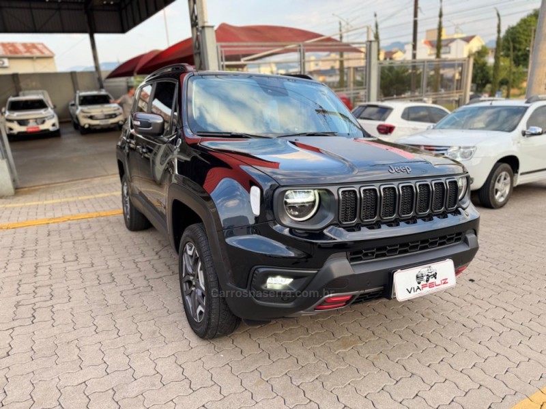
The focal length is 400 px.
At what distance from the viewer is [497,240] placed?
4.83m

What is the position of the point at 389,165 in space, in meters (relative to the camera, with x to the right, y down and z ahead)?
(0.73, -0.25, 2.51)

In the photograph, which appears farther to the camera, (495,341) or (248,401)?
(495,341)

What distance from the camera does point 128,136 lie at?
466 cm

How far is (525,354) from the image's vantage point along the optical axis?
8.80 feet

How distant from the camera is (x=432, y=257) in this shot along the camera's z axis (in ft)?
8.18

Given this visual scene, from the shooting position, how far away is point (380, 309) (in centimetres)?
329

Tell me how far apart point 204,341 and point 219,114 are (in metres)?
1.74

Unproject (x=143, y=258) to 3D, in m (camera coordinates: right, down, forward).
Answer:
(-1.43, 0.59, 4.45)

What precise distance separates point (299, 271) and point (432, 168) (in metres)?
1.19

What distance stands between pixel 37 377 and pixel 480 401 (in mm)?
2659

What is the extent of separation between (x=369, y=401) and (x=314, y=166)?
54.3 inches

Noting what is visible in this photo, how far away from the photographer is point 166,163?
3223 mm

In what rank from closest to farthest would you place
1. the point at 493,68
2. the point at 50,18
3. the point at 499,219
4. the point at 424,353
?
the point at 424,353, the point at 499,219, the point at 50,18, the point at 493,68

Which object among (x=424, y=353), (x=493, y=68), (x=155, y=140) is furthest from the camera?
(x=493, y=68)

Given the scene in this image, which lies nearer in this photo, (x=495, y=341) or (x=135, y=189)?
(x=495, y=341)

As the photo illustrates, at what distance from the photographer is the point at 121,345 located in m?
2.83

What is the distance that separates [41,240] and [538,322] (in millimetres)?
5432

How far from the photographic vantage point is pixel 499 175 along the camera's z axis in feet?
20.0

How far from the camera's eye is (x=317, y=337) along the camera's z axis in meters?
2.90

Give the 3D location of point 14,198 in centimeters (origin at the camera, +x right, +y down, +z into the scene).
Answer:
(-493, -12, 766)

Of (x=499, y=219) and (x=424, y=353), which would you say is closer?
(x=424, y=353)

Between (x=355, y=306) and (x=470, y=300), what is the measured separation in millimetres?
1006
